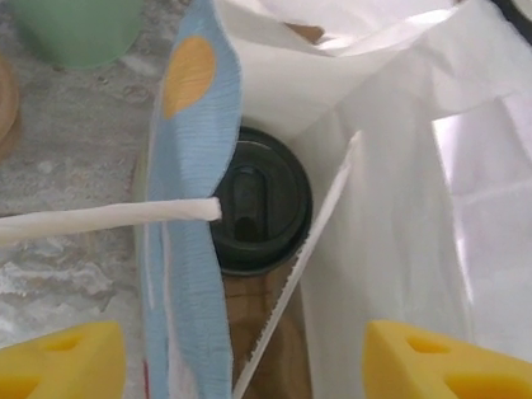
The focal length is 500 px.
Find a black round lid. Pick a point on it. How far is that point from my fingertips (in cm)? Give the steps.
Where the fingertips would meet: at (243, 348), depth ≈ 9.3 cm
Black round lid: at (262, 192), depth ≈ 28.3 cm
Forward = object depth - fingertip depth = 28.3 - 9.3 = 19.0 cm
Right of the fingertips ≈ 1.4 cm
Down from the fingertips ≈ -1.7 cm
Total distance = √(forward² + right² + down²) = √(19.0² + 1.4² + (-1.7)²) = 19.1 cm
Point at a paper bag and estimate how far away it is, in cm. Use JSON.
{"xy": [453, 235], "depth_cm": 20.1}
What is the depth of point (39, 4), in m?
0.32
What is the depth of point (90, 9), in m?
0.33
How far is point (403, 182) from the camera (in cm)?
23.4
